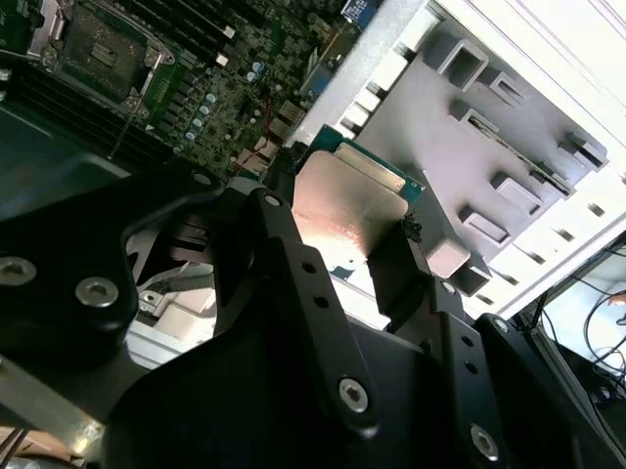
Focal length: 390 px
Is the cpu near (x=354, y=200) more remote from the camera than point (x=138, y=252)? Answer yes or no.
yes
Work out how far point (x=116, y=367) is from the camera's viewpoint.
6.3 cm.
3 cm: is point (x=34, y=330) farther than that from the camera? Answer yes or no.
yes
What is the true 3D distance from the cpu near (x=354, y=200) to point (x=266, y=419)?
My estimate is 9.4 cm.
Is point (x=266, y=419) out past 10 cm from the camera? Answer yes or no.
no
